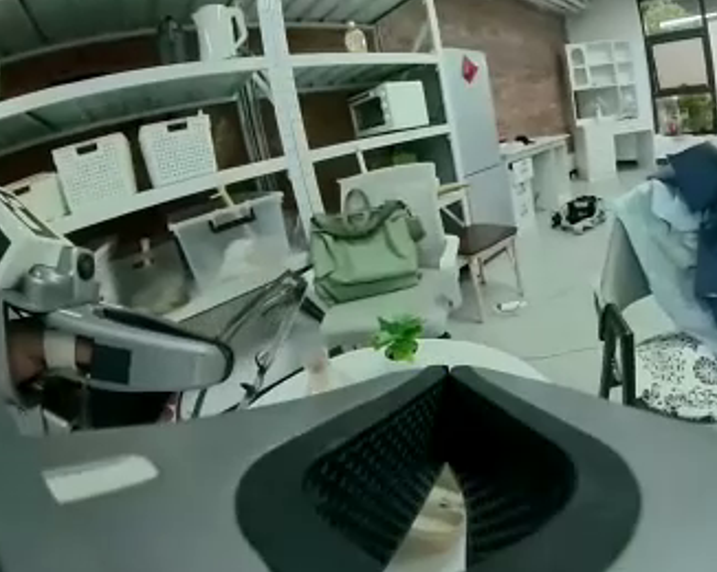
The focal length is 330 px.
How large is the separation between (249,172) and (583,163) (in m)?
3.849

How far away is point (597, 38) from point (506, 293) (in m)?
4.271

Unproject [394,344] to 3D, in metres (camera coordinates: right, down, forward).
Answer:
(0.049, 0.082, 0.477)

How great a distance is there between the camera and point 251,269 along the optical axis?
1.386 m

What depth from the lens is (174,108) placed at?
5.159ft

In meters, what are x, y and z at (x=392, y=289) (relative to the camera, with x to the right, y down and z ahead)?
(0.125, 0.014, 1.272)

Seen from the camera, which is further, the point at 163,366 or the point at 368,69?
the point at 368,69

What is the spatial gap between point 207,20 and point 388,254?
1.198m

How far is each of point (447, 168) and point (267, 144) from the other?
3.511 ft

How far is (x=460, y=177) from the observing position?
72.34 inches

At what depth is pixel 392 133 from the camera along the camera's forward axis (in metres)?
1.599

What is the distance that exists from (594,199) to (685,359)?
2403mm

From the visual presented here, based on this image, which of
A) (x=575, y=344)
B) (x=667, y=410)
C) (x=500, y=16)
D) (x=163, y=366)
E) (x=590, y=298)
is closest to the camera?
(x=163, y=366)

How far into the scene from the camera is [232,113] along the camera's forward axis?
1717mm

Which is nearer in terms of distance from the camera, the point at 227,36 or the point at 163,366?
the point at 163,366

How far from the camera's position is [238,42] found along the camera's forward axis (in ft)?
3.849

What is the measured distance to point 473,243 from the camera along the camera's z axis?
1.587 m

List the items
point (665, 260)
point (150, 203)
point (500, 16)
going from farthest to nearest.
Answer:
point (500, 16) → point (150, 203) → point (665, 260)

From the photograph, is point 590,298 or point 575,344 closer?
point 575,344

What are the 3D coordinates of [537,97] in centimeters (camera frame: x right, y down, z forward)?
(204.6, -219.3, 310.0)

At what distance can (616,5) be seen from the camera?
249.3 centimetres

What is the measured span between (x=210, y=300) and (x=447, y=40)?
2739 millimetres

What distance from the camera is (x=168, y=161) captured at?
3.698 feet
